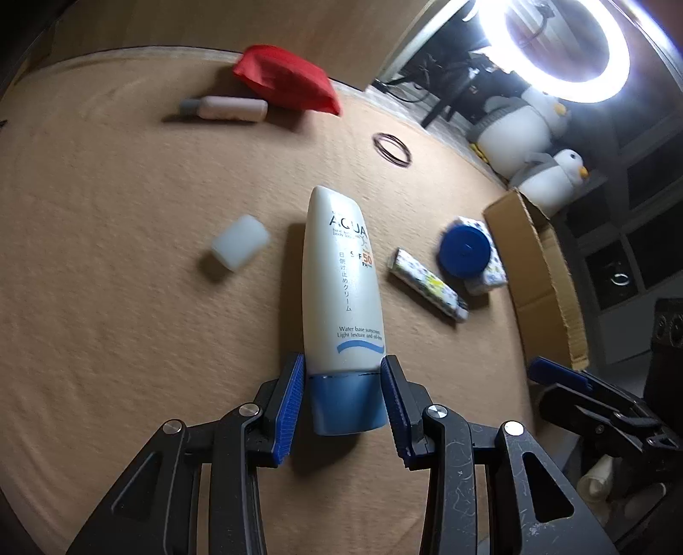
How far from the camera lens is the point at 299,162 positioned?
0.186 metres

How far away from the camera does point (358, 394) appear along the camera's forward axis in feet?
0.358

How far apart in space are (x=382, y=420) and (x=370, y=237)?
5.11 inches

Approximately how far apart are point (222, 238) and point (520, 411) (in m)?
0.325

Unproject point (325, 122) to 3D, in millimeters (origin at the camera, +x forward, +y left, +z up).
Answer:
(226, 18, 170)

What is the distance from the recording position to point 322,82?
0.181 metres

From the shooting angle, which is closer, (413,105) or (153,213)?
(153,213)

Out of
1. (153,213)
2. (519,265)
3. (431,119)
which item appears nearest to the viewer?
(153,213)

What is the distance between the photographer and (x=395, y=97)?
364 millimetres

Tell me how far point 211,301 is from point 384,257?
0.125 m

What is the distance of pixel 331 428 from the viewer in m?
0.106

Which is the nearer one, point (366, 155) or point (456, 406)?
point (456, 406)

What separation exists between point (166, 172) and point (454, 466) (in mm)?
203

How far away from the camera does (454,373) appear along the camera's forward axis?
0.619ft

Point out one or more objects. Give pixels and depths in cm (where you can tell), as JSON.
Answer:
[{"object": "small white cap", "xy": [240, 242], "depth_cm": 13.0}, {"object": "brown mat", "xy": [106, 278]}, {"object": "white sunscreen tube", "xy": [339, 278], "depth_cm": 12.7}]

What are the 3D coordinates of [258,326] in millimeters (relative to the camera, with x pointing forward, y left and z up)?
(130, 44, -19)

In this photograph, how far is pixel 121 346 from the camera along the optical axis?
0.090 meters

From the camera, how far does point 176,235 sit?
0.122 m
